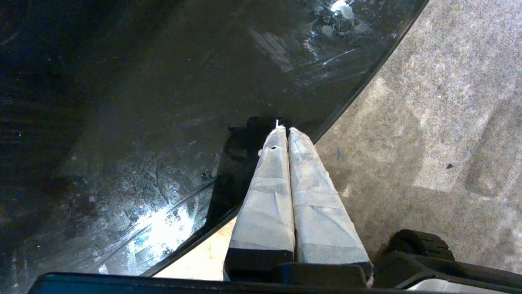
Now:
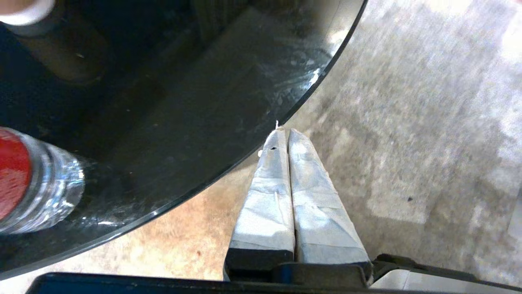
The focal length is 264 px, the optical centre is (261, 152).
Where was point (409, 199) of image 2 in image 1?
[449, 166]
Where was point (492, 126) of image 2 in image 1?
out of view
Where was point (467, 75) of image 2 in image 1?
out of view
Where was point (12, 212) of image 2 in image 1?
out of view
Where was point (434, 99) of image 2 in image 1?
[511, 34]
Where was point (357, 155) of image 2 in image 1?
[392, 112]
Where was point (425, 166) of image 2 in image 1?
[476, 127]
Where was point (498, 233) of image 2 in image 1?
out of view
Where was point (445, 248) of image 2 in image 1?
[480, 222]
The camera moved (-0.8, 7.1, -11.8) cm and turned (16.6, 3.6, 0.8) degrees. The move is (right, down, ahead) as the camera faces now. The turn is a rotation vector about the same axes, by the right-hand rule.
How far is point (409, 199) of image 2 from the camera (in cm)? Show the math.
Match in image 1: (449, 166)
Lens distortion: small
Without the rotation = (449, 166) rotated by (-16.6, -3.6, -0.8) degrees = (435, 241)
Parallax in y = 241 - 199 = 42 px
Pixels from centre = 241 - 152 = 89 px
Depth = (focal length * move down - pixels from centre * move ahead) / parallax = (264 * 7.1 - 89 * (-11.8)) / 42 = (1874.4 - (-1050.2)) / 42 = 2924.6 / 42 = 69.6 cm
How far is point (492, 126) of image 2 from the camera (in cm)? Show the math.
Match in image 1: out of view, so can't triangulate
Depth: about 75.9 cm
